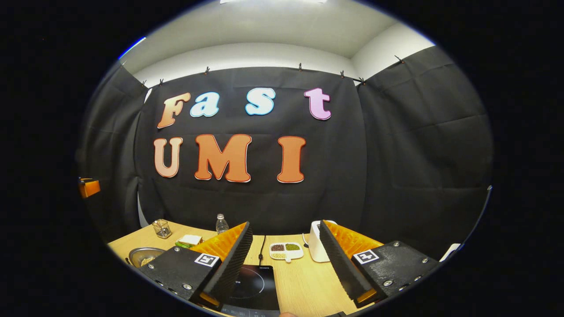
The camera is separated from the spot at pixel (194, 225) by 74.6cm.
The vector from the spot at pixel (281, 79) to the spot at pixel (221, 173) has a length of 82.3cm.
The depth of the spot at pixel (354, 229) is 85.5cm.
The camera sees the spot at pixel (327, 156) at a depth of 86.1cm.
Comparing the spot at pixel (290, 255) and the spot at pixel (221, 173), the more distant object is the spot at pixel (221, 173).
